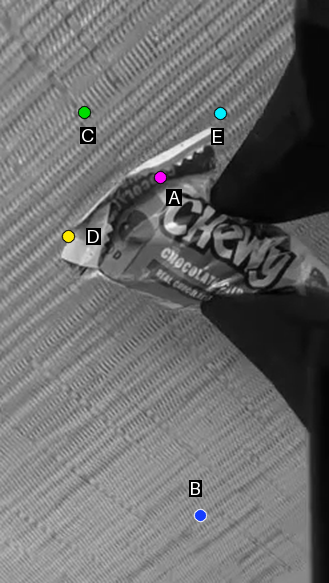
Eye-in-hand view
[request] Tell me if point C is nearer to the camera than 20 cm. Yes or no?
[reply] Yes
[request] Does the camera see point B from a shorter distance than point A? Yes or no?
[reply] No
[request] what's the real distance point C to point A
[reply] I get 2.6 cm.
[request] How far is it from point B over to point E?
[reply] About 13.9 cm.
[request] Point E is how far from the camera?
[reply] Approximately 11.0 cm.
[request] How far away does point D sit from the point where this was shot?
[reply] It's 11.1 cm away.
